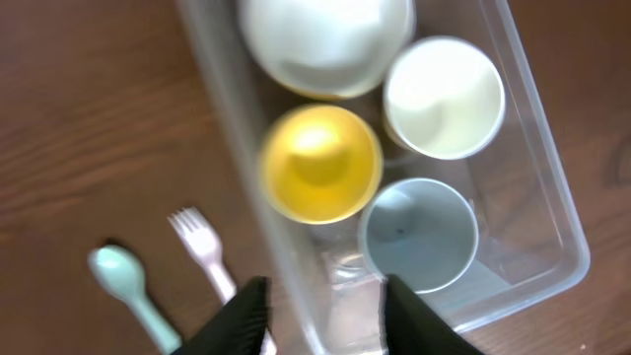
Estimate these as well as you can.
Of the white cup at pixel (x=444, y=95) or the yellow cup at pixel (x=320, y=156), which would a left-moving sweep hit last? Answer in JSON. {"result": "the yellow cup"}
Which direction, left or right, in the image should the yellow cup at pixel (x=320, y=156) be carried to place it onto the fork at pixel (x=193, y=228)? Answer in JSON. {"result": "left"}
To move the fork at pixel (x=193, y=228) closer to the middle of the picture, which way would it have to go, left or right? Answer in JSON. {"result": "right"}
